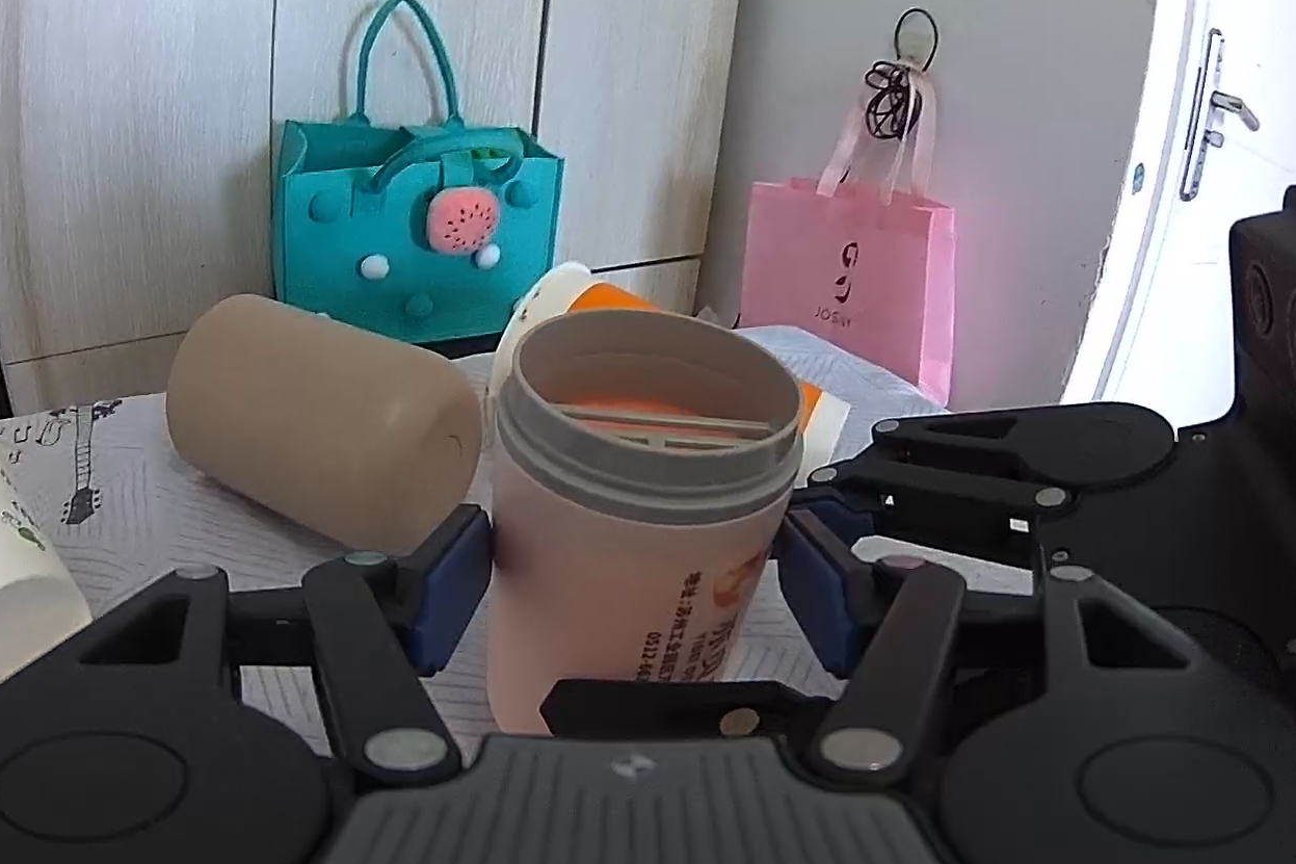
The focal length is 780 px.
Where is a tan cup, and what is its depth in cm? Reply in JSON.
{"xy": [656, 591], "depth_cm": 12.9}
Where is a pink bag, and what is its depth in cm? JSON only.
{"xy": [840, 262], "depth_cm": 97.2}
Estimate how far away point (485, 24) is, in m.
0.893
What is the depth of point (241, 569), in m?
0.240
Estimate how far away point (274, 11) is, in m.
0.730
